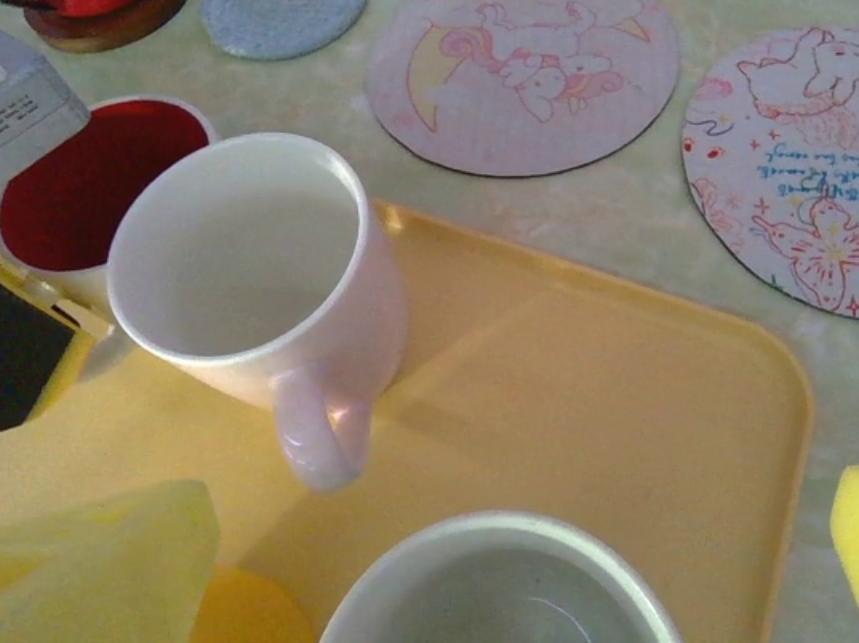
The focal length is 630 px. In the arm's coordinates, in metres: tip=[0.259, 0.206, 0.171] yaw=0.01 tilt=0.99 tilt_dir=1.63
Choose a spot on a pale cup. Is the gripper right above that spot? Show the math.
Pale cup: pixel (501, 578)
Going straight down, the gripper lands at: (546, 552)
Gap right in the picture ≈ -0.014 m
Gap up in the picture ≈ -0.004 m
Picture right, in the arm's axes = (cos(yaw), sin(yaw)) = (cos(0.01), sin(0.01)) = (1.000, 0.010)
Picture up, in the arm's axes = (-sin(yaw), cos(yaw)) = (-0.010, 1.000)
Move = gap right × picture right + gap up × picture up = -0.014 × (1.000, 0.010) + (-0.004) × (-0.010, 1.000) = (-0.014, -0.004) m
Target = tip + move = (0.259, 0.206) + (-0.014, -0.004) = (0.245, 0.202) m
Distance to move = √((-0.014)² + (-0.004)²) = 0.015 m
Lined up (within 0.02 m)? 0.015 < 0.02, so yes
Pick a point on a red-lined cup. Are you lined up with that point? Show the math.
Red-lined cup: pixel (88, 178)
Going straight down, the gripper lands at: (546, 552)
Gap right in the picture ≈ -0.193 m
Gap up in the picture ≈ 0.155 m
Picture right, in the arm's axes = (cos(yaw), sin(yaw)) = (cos(0.01), sin(0.01)) = (1.000, 0.010)
Picture up, in the arm's axes = (-sin(yaw), cos(yaw)) = (-0.010, 1.000)
Move = gap right × picture right + gap up × picture up = -0.193 × (1.000, 0.010) + 0.155 × (-0.010, 1.000) = (-0.195, 0.153) m
Target = tip + move = (0.259, 0.206) + (-0.195, 0.153) = (0.064, 0.359) m
Distance to move = √((-0.195)² + 0.153²) = 0.248 m
Lined up (within 0.02 m)? 0.248 ≥ 0.02, so no
